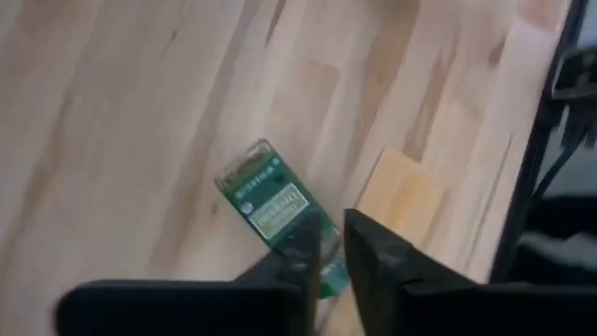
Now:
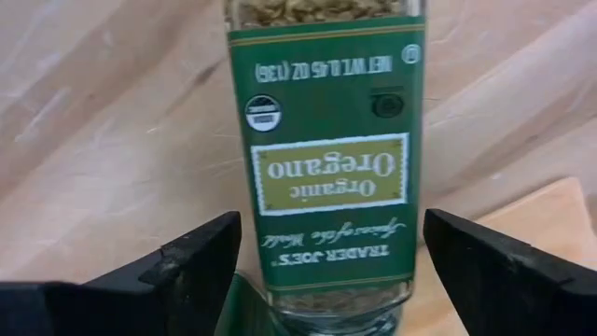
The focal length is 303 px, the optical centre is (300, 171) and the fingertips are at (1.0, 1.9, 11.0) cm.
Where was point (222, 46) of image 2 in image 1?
[214, 193]
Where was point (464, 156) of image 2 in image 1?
[336, 172]
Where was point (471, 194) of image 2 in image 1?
[351, 186]
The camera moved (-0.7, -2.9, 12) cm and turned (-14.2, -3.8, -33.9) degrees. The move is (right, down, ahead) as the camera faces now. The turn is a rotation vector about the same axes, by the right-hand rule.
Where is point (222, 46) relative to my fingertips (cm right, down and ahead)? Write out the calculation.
Match in image 1: (214, 193)
Lens distortion: small
Without the rotation = (214, 193) rotated by (14.2, 3.8, 33.9) degrees = (256, 75)
Shift in x = 256 - 222 = 34 px
Pixels from centre = 256 - 300 = -44 px
Depth = (focal length × move right - pixels from centre × move ahead) / shift = (303 × (-0.7) - (-44) × 12) / 34 = (-212.1 - (-528)) / 34 = 315.9 / 34 = 9.3 cm
Right of the camera = (x - centre x) × depth / focal length = (222 - 300) × 9.3 / 303 = -2.4 cm
Down from the camera = (y - centre y) × depth / focal length = (46 - 171) × 9.3 / 303 = -3.8 cm
From the fingertips = (right, down, depth) - fingertips = (-2.4, -3.8, 9.3) - (1.0, 1.9, 11.0) = (-3.4, -5.7, -1.7) cm
Between the fingers? no
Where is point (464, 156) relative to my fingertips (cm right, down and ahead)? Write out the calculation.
Match in image 1: (336, 172)
Lens distortion: small
Without the rotation = (336, 172) rotated by (14.2, 3.8, 33.9) degrees = (372, 126)
Shift in x = 372 - 464 = -92 px
Pixels from centre = 372 - 300 = 72 px
Depth = (focal length × move right - pixels from centre × move ahead) / shift = (303 × (-0.7) - 72 × 12) / (-92) = (-212.1 - 864) / (-92) = -1076.1 / (-92) = 11.7 cm
Right of the camera = (x - centre x) × depth / focal length = (464 - 300) × 11.7 / 303 = 6.3 cm
Down from the camera = (y - centre y) × depth / focal length = (156 - 171) × 11.7 / 303 = -0.6 cm
From the fingertips = (right, down, depth) - fingertips = (6.3, -0.6, 11.7) - (1.0, 1.9, 11.0) = (5.3, -2.5, 0.7) cm
Between the fingers? no
